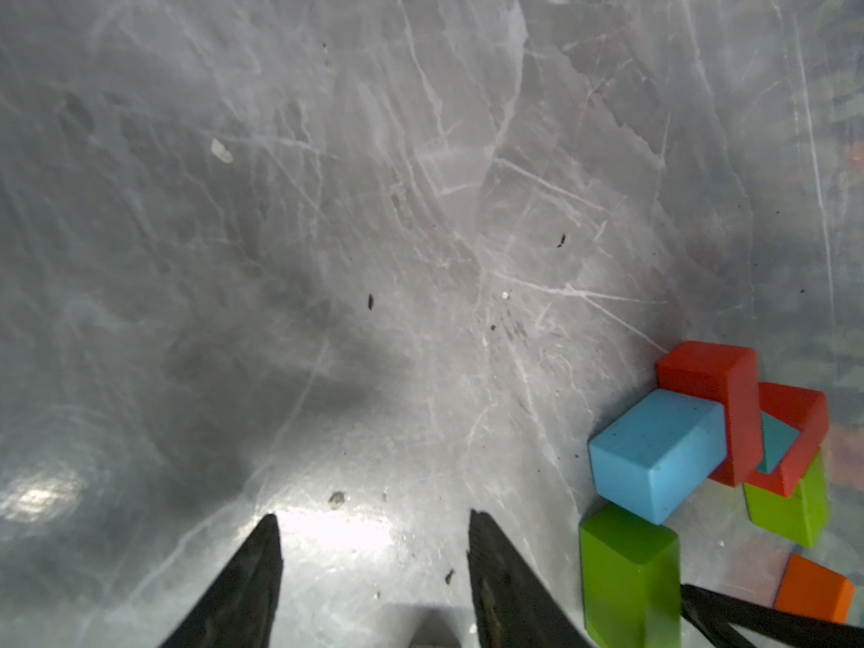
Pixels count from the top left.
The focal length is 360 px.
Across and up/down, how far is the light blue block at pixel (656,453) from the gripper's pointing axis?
11.5 centimetres to the right and 2.7 centimetres down
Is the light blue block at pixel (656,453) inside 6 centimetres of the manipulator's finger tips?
no
